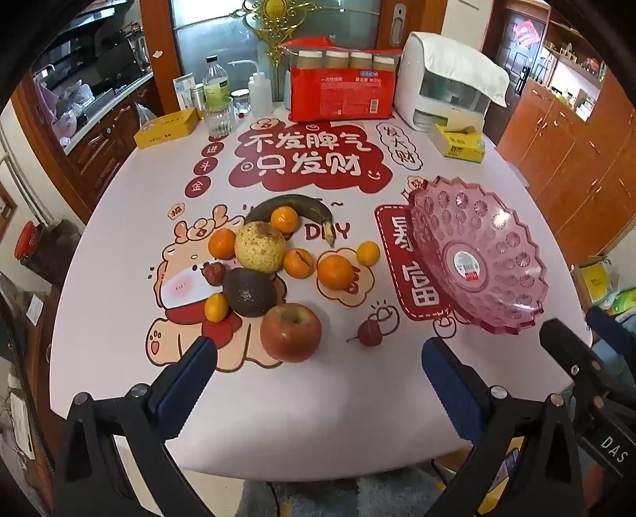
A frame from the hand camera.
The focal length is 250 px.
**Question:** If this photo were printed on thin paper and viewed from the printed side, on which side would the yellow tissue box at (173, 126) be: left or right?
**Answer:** left

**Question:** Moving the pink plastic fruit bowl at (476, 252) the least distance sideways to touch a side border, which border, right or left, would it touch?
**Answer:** right

